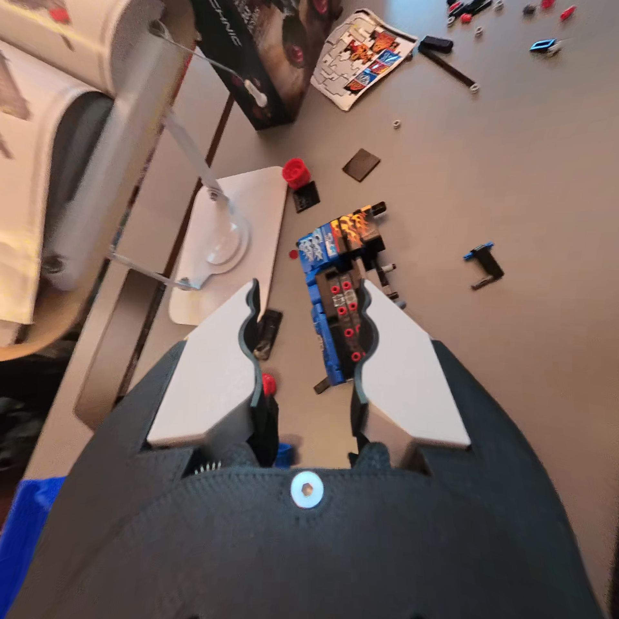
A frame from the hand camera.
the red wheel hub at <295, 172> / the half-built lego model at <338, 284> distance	214 millimeters
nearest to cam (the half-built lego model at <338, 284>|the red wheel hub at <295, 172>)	the half-built lego model
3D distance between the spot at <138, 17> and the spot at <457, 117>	286 millimeters
